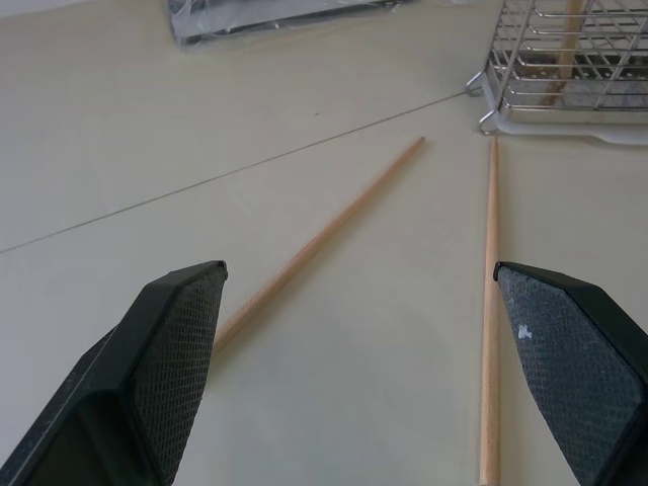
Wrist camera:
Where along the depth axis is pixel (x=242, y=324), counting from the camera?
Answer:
201 mm
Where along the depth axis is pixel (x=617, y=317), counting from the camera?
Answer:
68 mm
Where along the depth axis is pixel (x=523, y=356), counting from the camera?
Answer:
91 mm
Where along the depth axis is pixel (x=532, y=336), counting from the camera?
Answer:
87 mm
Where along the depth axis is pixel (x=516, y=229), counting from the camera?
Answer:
238 mm
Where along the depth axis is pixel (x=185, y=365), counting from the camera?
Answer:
76 mm
